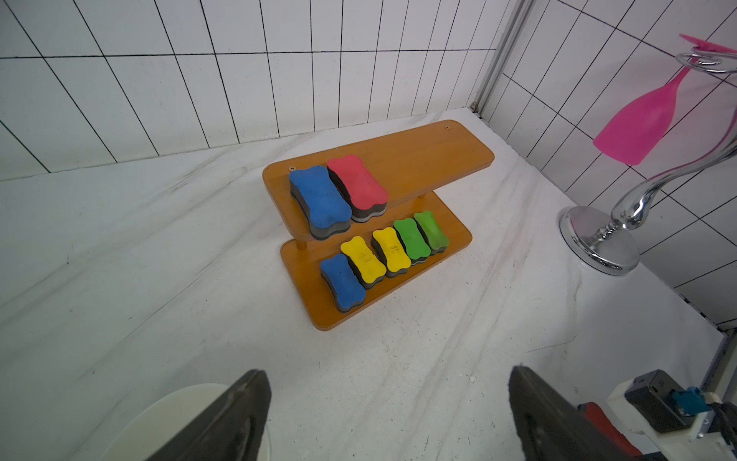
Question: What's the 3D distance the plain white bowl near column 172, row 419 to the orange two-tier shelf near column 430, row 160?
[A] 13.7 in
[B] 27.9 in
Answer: [A]

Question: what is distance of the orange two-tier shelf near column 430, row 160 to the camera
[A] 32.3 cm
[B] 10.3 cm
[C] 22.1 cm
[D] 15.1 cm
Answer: [A]

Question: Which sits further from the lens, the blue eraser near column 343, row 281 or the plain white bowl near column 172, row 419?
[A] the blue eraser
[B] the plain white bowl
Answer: [A]

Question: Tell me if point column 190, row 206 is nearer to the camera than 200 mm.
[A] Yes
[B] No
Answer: [B]

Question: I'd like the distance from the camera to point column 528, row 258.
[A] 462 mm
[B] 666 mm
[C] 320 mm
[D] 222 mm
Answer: [A]

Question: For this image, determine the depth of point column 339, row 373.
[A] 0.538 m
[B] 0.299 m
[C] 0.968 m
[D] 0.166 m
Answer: [B]

